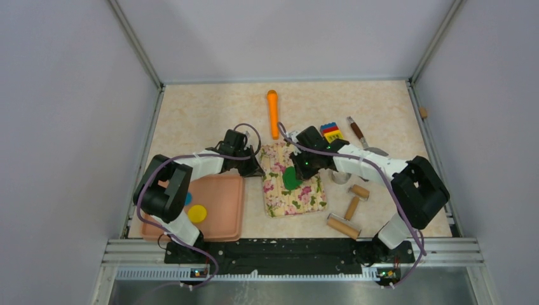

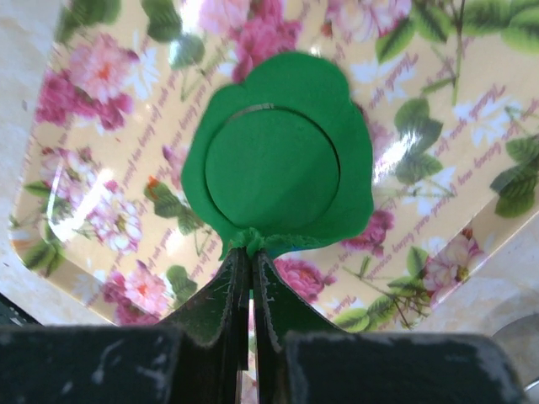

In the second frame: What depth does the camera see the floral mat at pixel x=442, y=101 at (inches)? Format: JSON {"estimate_in": 5.9}
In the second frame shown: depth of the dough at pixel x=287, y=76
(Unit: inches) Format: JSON {"estimate_in": 6.1}
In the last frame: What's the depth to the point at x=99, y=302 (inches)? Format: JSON {"estimate_in": 8.8}
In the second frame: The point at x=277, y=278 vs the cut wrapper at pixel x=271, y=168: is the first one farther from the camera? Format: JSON {"estimate": false}
